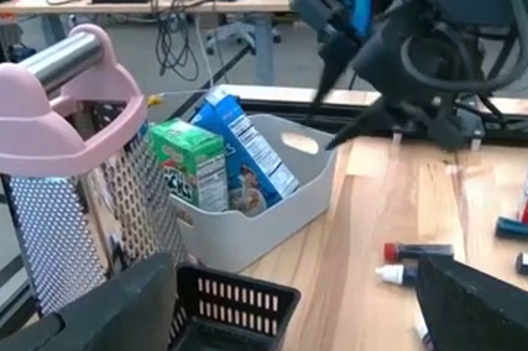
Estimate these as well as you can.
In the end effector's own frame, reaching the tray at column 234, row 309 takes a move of 1 inch left, 7 inches down and 10 inches forward.
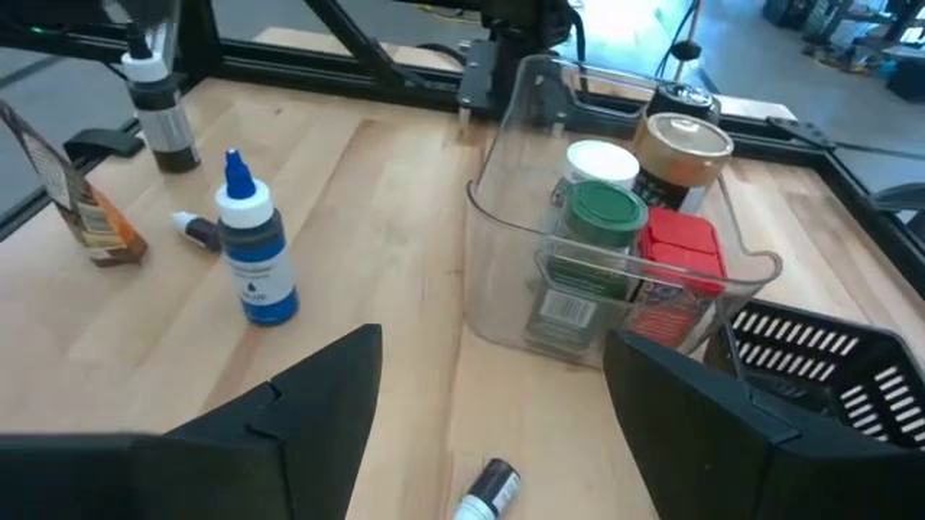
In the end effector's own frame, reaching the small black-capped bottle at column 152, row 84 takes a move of 10 inches left, 2 inches up and 11 inches forward.
